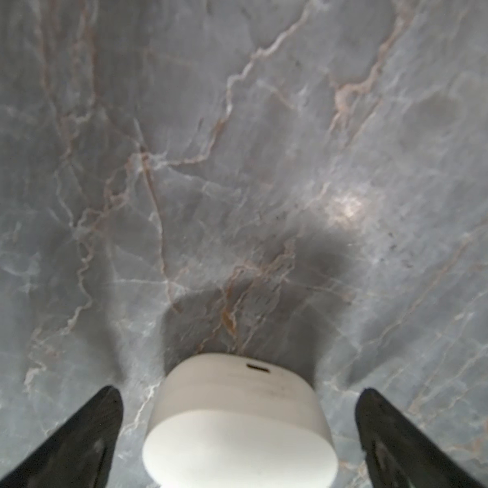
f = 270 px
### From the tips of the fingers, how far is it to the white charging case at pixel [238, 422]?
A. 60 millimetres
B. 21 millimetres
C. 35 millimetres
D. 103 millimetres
B. 21 millimetres

